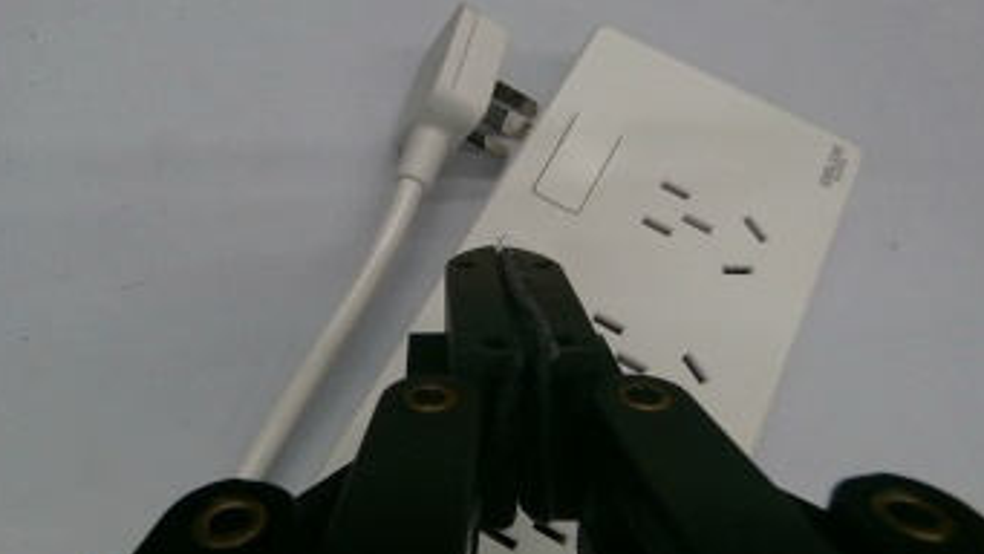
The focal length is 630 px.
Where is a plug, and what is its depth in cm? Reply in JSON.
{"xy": [466, 108], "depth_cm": 16.7}
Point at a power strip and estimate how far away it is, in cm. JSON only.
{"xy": [673, 188], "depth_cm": 16.8}
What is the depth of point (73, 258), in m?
0.178
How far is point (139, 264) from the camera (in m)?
0.178
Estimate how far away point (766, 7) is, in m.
0.222
